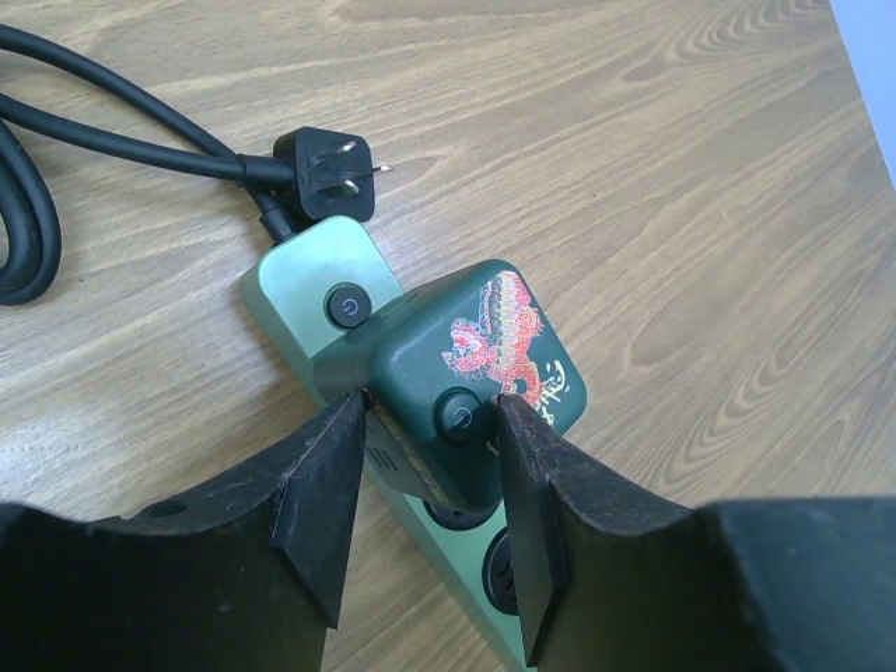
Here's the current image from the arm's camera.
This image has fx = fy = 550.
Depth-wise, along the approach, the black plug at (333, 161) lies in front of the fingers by 9.8cm.
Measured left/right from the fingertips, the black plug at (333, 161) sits 3.8cm to the left.
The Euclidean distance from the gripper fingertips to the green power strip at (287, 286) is 7.2cm.
